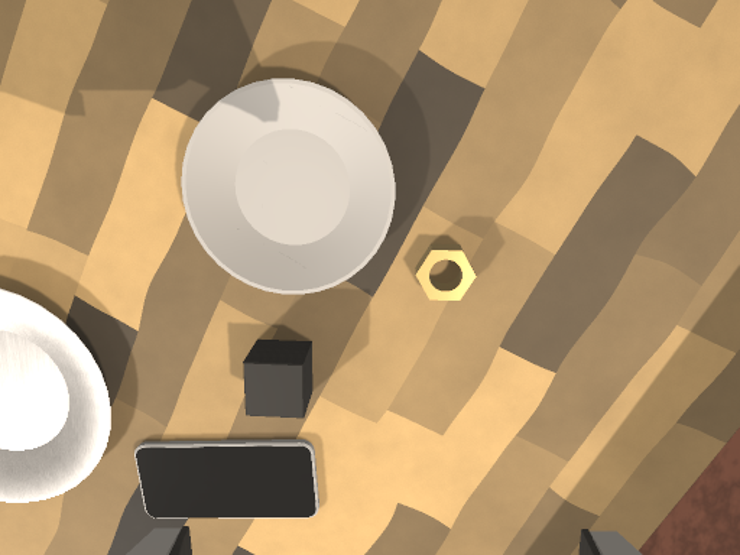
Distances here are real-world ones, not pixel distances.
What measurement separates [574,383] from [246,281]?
273mm

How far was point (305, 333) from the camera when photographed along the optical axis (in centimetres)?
46.3

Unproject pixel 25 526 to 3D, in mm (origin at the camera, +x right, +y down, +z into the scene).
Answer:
(-322, 233, 535)

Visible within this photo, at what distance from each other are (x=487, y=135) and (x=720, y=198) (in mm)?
175

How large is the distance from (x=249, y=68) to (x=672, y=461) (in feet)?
1.507

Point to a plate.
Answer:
[288,187]

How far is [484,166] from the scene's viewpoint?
41.8cm

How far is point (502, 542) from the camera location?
510mm

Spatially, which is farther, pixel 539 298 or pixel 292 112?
pixel 539 298

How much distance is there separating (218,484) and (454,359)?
234mm

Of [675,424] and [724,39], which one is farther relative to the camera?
[675,424]

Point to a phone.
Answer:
[229, 479]

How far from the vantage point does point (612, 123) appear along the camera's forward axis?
40.4cm

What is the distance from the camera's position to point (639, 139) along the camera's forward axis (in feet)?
1.333

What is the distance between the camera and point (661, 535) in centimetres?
70.6

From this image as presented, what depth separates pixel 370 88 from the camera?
40.7 cm

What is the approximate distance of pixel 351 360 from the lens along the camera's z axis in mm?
468

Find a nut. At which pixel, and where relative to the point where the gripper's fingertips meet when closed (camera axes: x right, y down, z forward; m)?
(444, 288), offset (0.052, -0.067, 0.273)

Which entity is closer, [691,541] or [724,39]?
[724,39]

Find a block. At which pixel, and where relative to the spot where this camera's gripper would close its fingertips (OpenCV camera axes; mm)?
(278, 379), offset (-72, 1, 267)

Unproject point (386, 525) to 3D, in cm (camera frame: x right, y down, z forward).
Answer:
(1.5, 22.2, 51.2)
